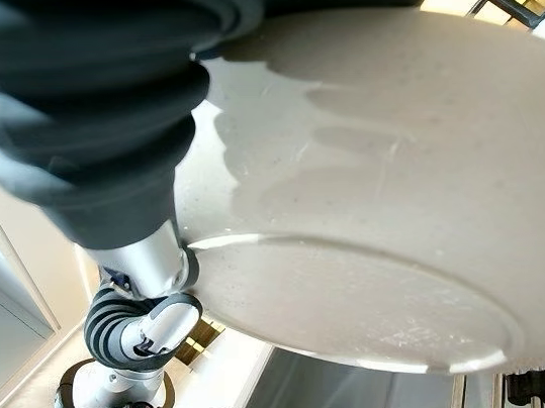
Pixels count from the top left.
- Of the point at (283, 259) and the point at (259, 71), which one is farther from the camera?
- the point at (283, 259)
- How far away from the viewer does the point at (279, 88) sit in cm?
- around 8.6 centimetres
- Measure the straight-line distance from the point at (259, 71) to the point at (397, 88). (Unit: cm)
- around 3.4 centimetres
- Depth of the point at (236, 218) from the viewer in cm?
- around 12.9 centimetres
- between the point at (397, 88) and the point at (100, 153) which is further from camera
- the point at (397, 88)
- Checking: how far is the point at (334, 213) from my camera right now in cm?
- around 11.6 centimetres
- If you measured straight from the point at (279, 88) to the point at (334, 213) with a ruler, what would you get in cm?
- around 4.9 centimetres
